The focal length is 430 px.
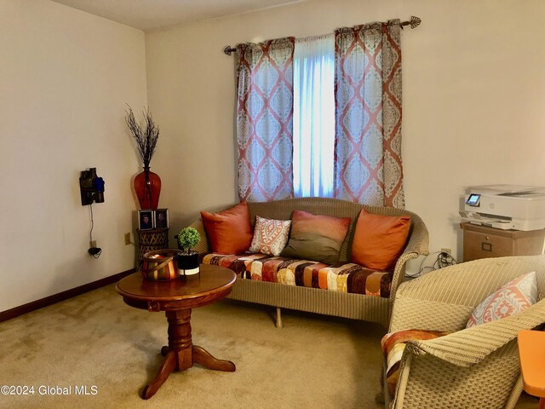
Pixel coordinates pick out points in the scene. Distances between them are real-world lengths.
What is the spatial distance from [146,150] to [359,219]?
234cm

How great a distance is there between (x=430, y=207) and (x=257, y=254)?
56.7 inches

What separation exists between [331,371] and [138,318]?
165cm

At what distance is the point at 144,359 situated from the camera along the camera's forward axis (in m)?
2.71

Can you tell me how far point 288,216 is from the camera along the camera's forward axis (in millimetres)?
3787

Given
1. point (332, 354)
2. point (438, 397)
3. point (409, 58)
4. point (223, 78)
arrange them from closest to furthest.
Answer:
1. point (438, 397)
2. point (332, 354)
3. point (409, 58)
4. point (223, 78)

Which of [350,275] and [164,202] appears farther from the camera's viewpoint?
[164,202]

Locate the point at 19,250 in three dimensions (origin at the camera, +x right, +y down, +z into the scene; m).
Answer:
(-2.05, 0.38, 3.50)

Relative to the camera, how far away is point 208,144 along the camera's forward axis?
4.39 meters

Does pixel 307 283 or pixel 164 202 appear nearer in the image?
pixel 307 283

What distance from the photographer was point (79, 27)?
395 centimetres

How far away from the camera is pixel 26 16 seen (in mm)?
3494

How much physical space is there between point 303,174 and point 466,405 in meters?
2.61

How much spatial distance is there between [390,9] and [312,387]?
2853 mm

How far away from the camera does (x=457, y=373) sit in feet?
4.80

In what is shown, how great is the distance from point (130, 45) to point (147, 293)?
127 inches

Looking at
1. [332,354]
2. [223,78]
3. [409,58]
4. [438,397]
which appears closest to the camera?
[438,397]

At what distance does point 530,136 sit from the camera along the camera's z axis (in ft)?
10.0

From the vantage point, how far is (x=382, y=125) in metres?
3.50

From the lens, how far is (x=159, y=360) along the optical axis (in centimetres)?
269

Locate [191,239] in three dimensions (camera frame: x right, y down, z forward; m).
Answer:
(-0.47, 0.20, 2.50)

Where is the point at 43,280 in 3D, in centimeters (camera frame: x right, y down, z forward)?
(-196, 65, 371)

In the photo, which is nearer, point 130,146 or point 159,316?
point 159,316
